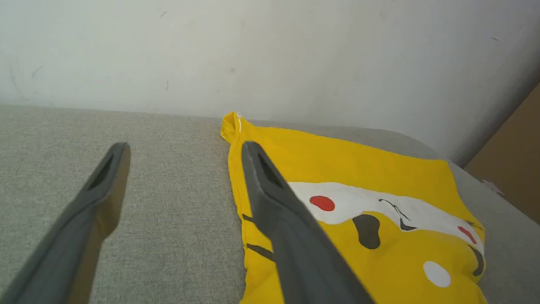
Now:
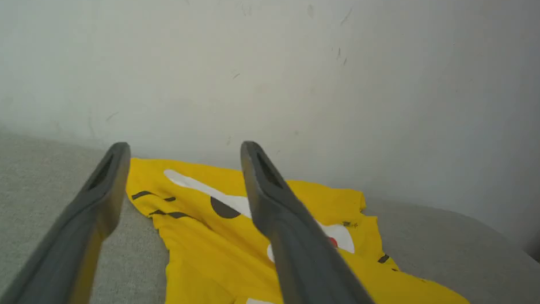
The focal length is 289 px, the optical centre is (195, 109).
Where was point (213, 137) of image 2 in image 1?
[150, 82]
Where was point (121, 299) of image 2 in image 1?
[34, 230]
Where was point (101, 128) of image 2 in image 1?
[27, 85]
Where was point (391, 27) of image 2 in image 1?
out of view
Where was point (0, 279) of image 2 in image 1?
out of view
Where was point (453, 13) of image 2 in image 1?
out of view
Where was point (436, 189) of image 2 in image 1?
[367, 110]
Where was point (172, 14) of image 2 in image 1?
out of view
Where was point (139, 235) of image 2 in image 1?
[58, 173]
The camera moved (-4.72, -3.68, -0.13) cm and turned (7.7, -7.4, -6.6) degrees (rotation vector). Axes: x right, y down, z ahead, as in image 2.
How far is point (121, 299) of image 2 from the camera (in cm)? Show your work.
In image 1: (34, 230)
Lens distortion: small
Without the rotation = (34, 230) rotated by (-7.7, 7.4, 6.6) degrees = (57, 251)
Disparity in x = 57 − 121 = -64 px
Pixels from centre = 57 − 195 = -138 px
Depth = (focal length × move right − pixels from centre × move ahead) ÷ disparity = (289 × (-4.72) − (-138) × (-0.13)) ÷ (-64) = (-1364.08 − 17.94) ÷ (-64) = -1382.02 ÷ (-64) = 21.6 cm
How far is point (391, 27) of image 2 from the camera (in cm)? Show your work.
In image 1: out of view, so can't triangulate
Depth ≈ 48.3 cm
